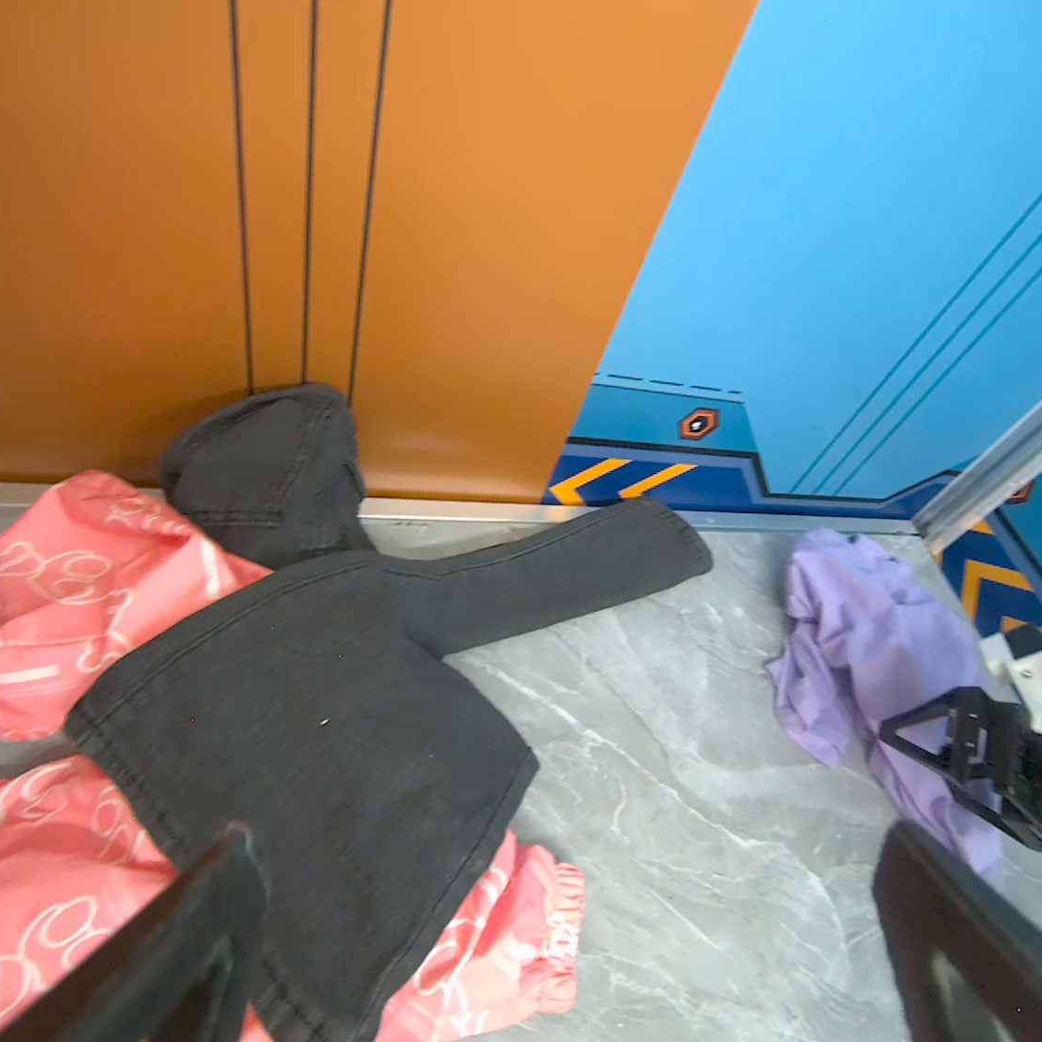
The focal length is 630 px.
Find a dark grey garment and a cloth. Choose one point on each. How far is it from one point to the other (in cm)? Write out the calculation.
Dark grey garment: at (292, 715), depth ≈ 33.6 cm
Cloth: at (882, 649), depth ≈ 64.8 cm
Difference in the image plane ≈ 47.0 cm
Depth difference = 64.8 - 33.6 = 31.2 cm
Straight-line distance = sqrt(difference in the image plane^2 + depth difference^2) = sqrt(47.0^2 + 31.2^2) = 56.4 cm
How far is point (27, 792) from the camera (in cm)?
36.0
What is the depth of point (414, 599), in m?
0.463
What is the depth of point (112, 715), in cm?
32.3
